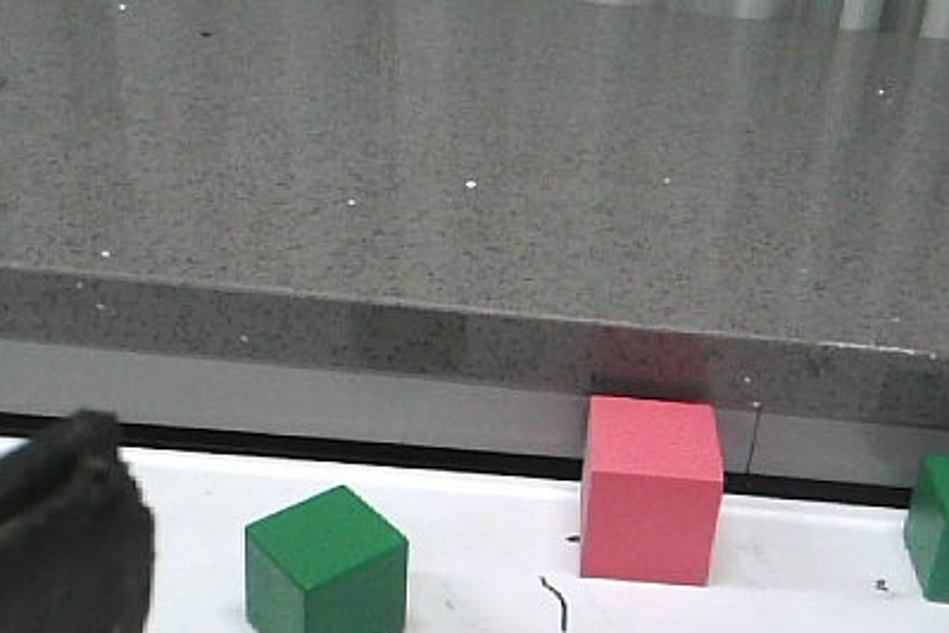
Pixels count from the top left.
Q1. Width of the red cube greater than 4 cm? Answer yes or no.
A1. yes

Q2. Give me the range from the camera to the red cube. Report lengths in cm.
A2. 51.0 cm

